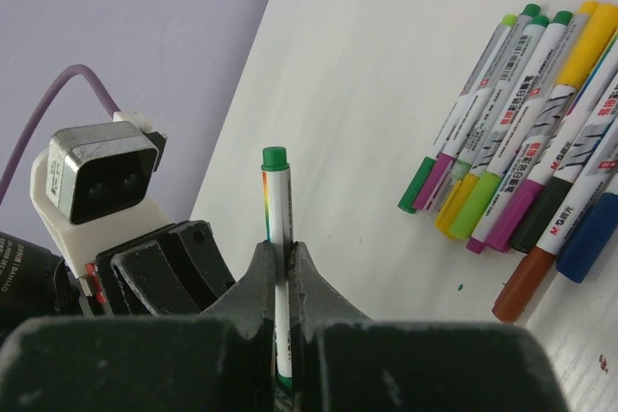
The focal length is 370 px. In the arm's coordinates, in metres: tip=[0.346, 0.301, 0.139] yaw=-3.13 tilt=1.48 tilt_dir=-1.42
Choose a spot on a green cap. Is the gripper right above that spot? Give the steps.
Green cap: pixel (273, 154)
Going straight down, the gripper lands at: (470, 300)
Gap right in the picture ~ 0.020 m (measured in the arm's xy plane; from this camera angle, the point appears left of the landing spot)
Gap up in the picture ~ 0.027 m
Picture right, in the arm's axes = (cos(yaw), sin(yaw)) = (cos(-3.13), sin(-3.13)) = (-1.000, -0.012)
Picture up, in the arm's axes = (-sin(yaw), cos(yaw)) = (0.012, -1.000)
Move = gap right * picture right + gap up * picture up = 0.020 * (-1.000, -0.012) + 0.027 * (0.012, -1.000) = (-0.020, -0.027) m
New position = tip + move = (0.346, 0.301) + (-0.020, -0.027) = (0.326, 0.274) m
Length of the move = sqrt((-0.020)**2 + (-0.027)**2) = 0.034 m
Lined up (within 0.02 m)? 0.034 >= 0.02, so no
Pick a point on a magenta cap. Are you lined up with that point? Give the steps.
Magenta cap: pixel (531, 188)
Going straight down, the gripper lands at: (470, 300)
Gap right in the picture ~ 0.054 m
Gap up in the picture ~ 0.044 m
Picture right, in the arm's axes = (cos(yaw), sin(yaw)) = (cos(-3.13), sin(-3.13)) = (-1.000, -0.012)
Picture up, in the arm's axes = (-sin(yaw), cos(yaw)) = (0.012, -1.000)
Move = gap right * picture right + gap up * picture up = 0.054 * (-1.000, -0.012) + 0.044 * (0.012, -1.000) = (-0.053, -0.045) m
New position = tip + move = (0.346, 0.301) + (-0.053, -0.045) = (0.293, 0.256) m
Length of the move = sqrt((-0.053)**2 + (-0.045)**2) = 0.070 m
Lined up (within 0.02 m)? 0.070 >= 0.02, so no
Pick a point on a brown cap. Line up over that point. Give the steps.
Brown cap: pixel (536, 263)
Going straight down, the gripper lands at: (470, 300)
Gap right in the picture ~ 0.044 m
Gap up in the picture ~ 0.006 m
Picture right, in the arm's axes = (cos(yaw), sin(yaw)) = (cos(-3.13), sin(-3.13)) = (-1.000, -0.012)
Picture up, in the arm's axes = (-sin(yaw), cos(yaw)) = (0.012, -1.000)
Move = gap right * picture right + gap up * picture up = 0.044 * (-1.000, -0.012) + 0.006 * (0.012, -1.000) = (-0.044, -0.007) m
New position = tip + move = (0.346, 0.301) + (-0.044, -0.007) = (0.302, 0.294) m
Length of the move = sqrt((-0.044)**2 + (-0.007)**2) = 0.045 m
Lined up to begin with (within 0.02 m)? 0.045 >= 0.02, so no
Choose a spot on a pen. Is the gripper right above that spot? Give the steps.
Pen: pixel (491, 51)
Going straight down, the gripper lands at: (470, 300)
Gap right in the picture ~ 0.061 m
Gap up in the picture ~ 0.144 m
Picture right, in the arm's axes = (cos(yaw), sin(yaw)) = (cos(-3.13), sin(-3.13)) = (-1.000, -0.012)
Picture up, in the arm's axes = (-sin(yaw), cos(yaw)) = (0.012, -1.000)
Move = gap right * picture right + gap up * picture up = 0.061 * (-1.000, -0.012) + 0.144 * (0.012, -1.000) = (-0.059, -0.145) m
New position = tip + move = (0.346, 0.301) + (-0.059, -0.145) = (0.287, 0.156) m
Length of the move = sqrt((-0.059)**2 + (-0.145)**2) = 0.157 m
Lined up (within 0.02 m)? 0.157 >= 0.02, so no
